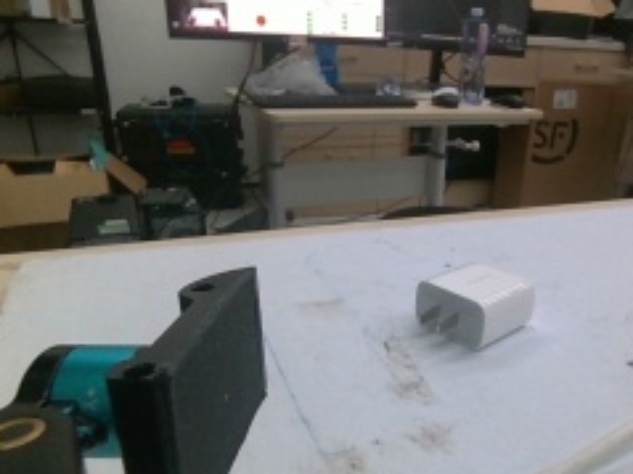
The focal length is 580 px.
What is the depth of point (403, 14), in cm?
175.5
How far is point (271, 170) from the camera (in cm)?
180.4
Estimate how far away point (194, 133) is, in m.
2.582
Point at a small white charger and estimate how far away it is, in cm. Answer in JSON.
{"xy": [475, 303], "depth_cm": 29.5}
